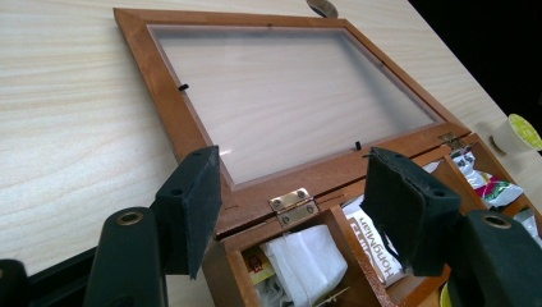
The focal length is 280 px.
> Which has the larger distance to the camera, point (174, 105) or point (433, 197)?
Looks like point (174, 105).
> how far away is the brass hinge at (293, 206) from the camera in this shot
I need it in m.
Maybe 0.142 m.
